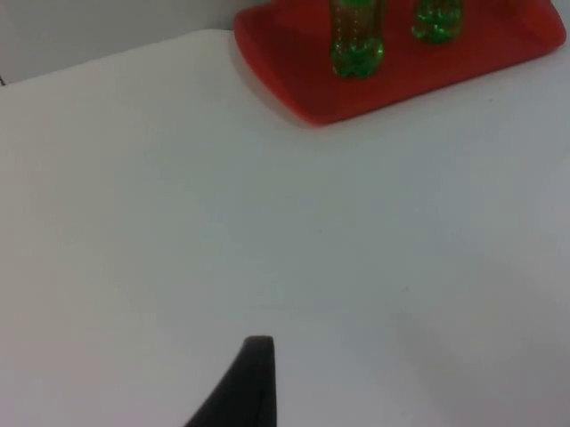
Measured from the camera, the closer of the tray @ x=303, y=80 and the surface at x=427, y=247 is the surface at x=427, y=247.
The 3D distance between the surface at x=427, y=247 and the tray @ x=303, y=80 comes to 27 cm.
Relative to the camera, the surface at x=36, y=204 sits at a depth of 55 cm.
The surface at x=355, y=171 is at a depth of 56 cm.
The surface at x=541, y=277 sits 46 cm from the camera.
